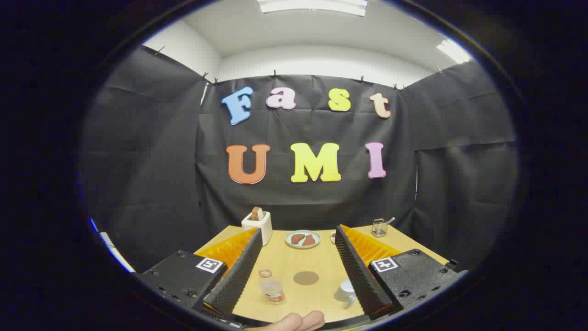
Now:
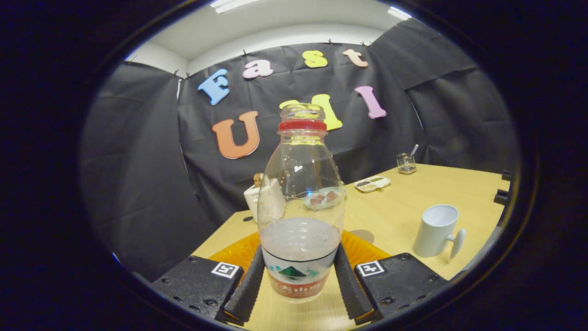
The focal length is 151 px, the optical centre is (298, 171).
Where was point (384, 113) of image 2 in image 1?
[383, 174]
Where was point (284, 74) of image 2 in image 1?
[304, 112]
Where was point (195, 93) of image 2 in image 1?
[218, 105]
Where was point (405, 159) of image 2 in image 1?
[381, 224]
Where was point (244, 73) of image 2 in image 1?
[268, 100]
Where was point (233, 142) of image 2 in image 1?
[241, 168]
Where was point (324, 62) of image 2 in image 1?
[347, 106]
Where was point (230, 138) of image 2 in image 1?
[240, 164]
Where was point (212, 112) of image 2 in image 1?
[230, 132]
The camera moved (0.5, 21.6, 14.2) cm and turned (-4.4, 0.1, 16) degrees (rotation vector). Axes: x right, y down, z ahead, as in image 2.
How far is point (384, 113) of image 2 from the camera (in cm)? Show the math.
Match in image 1: (383, 174)
Lens distortion: too large to triangulate
Depth by eye ≈ 86.9 cm
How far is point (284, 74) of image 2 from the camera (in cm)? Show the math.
Match in image 1: (304, 112)
Lens distortion: too large to triangulate
Depth by eye ≈ 85.8 cm
